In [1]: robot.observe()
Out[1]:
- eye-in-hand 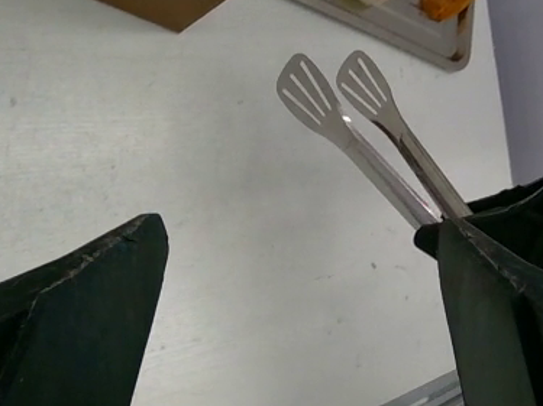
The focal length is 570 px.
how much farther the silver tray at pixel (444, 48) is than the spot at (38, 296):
60.4 cm
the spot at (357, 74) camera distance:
43.1 cm
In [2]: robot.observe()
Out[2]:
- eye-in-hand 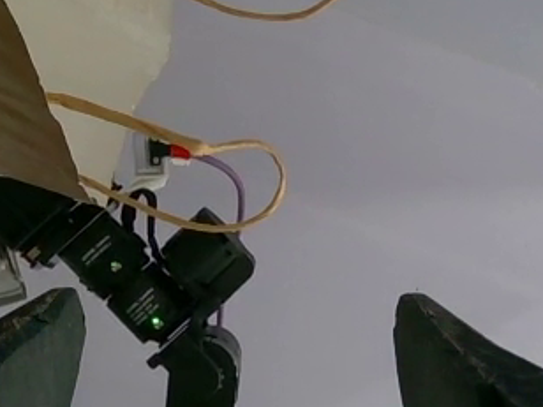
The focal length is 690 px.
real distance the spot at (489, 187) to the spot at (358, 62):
23.0 cm
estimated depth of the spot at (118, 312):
57.2 cm
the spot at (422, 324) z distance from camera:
12.6 cm
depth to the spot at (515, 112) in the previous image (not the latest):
78.4 cm
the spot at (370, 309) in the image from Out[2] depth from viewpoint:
89.1 cm
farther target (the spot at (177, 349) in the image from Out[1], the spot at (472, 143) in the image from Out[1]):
the spot at (472, 143) in the image from Out[1]
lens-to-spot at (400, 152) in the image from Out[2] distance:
88.6 cm
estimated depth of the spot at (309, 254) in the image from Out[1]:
58.4 cm
